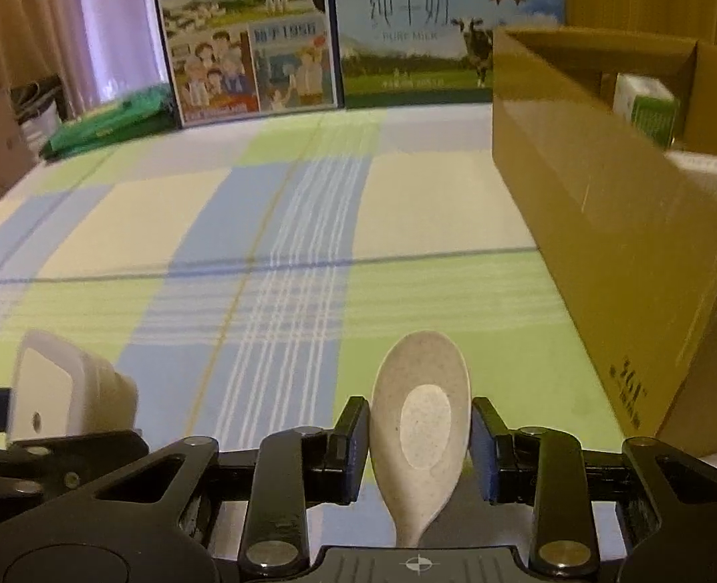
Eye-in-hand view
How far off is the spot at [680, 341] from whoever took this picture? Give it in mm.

151 millimeters

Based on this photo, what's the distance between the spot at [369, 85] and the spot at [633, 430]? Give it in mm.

508 millimeters

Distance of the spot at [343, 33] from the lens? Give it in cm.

54.0 centimeters

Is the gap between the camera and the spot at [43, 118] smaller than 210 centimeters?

Yes

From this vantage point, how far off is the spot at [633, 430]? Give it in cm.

19.6 centimeters

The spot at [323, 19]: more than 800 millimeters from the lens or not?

No

